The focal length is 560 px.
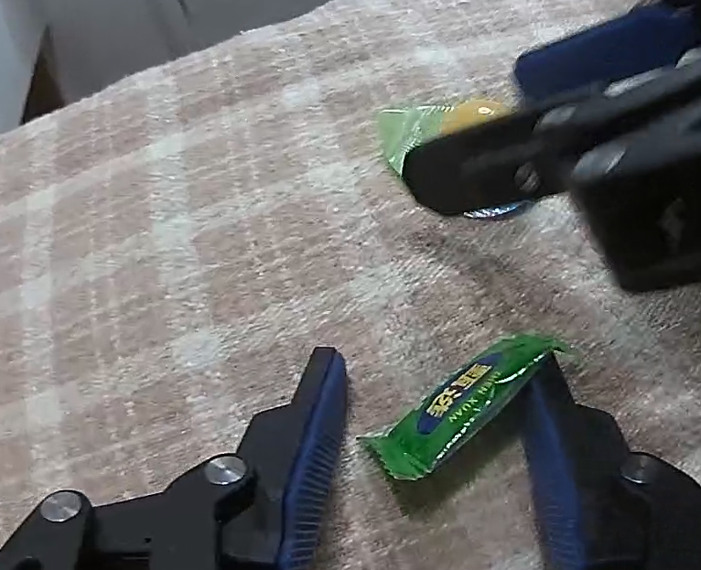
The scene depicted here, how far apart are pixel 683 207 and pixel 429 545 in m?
0.080

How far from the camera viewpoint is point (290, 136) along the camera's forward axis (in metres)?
0.167

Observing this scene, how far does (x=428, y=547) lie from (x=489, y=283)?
0.210 ft

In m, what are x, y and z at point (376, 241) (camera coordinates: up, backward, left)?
(0.011, -0.143, -0.007)

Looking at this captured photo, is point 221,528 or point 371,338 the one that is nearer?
point 221,528

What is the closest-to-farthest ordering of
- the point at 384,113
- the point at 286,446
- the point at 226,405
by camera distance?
the point at 286,446, the point at 226,405, the point at 384,113

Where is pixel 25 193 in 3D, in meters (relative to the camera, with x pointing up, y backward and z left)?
(0.027, -0.169, 0.114)

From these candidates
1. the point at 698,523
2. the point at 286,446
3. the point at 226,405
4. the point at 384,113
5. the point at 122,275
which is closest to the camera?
the point at 698,523

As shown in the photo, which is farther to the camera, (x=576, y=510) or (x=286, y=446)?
(x=286, y=446)

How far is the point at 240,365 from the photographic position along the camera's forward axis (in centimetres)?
13.0

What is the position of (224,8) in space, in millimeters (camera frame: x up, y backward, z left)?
(303, -568, 151)

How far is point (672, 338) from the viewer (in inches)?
4.64

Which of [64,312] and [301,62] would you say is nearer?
[64,312]

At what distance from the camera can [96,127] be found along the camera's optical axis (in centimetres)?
18.1

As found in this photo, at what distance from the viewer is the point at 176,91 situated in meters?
0.184

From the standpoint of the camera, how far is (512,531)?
0.102m

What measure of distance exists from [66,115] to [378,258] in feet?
0.448

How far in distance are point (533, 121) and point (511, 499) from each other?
0.075 meters

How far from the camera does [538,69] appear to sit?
0.456 feet

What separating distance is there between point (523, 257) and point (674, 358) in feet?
0.149

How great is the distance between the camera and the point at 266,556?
7.3 cm

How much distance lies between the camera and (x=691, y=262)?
0.192ft

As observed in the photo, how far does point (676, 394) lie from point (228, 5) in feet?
1.984
